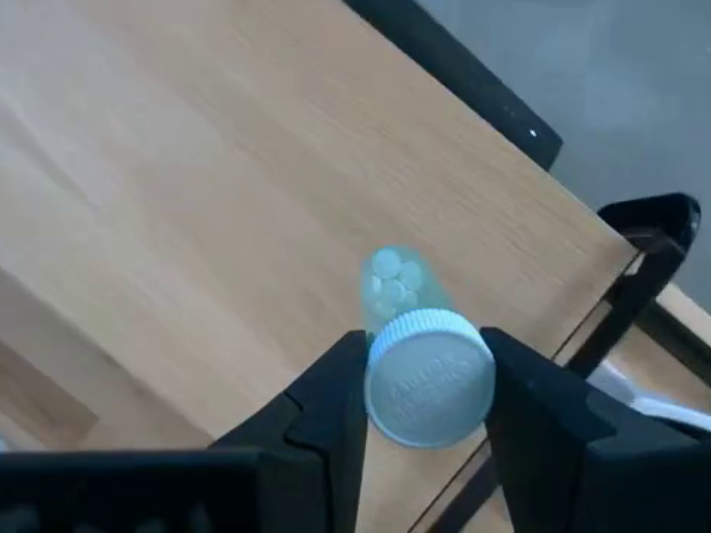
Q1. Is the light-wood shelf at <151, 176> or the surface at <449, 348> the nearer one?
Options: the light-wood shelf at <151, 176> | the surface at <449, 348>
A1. the surface at <449, 348>

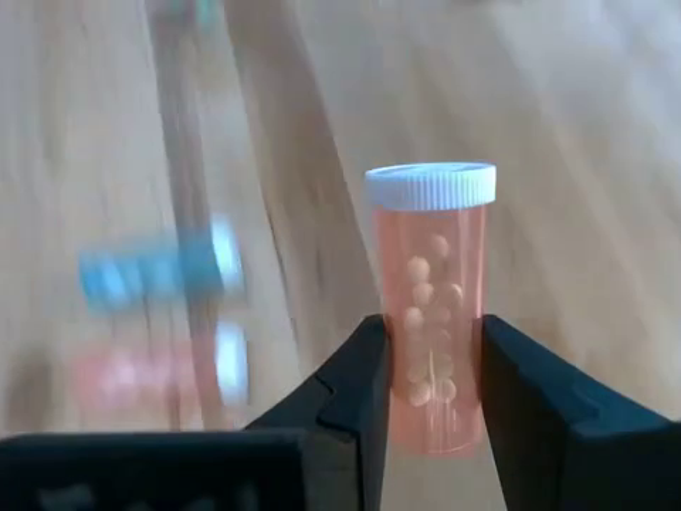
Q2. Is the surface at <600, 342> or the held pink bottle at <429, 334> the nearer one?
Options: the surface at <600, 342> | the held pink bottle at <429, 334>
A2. the held pink bottle at <429, 334>

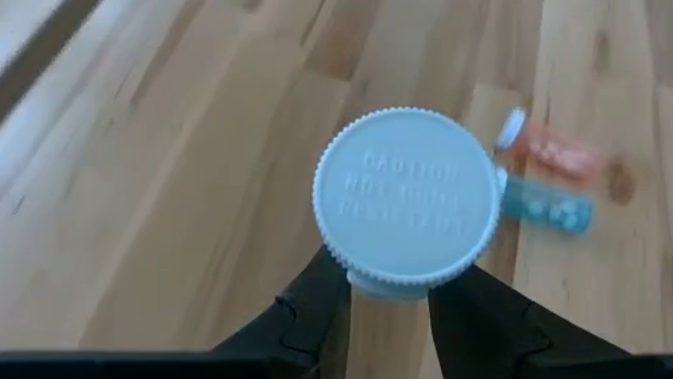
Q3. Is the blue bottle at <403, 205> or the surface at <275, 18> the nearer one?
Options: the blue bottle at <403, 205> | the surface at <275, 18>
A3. the blue bottle at <403, 205>

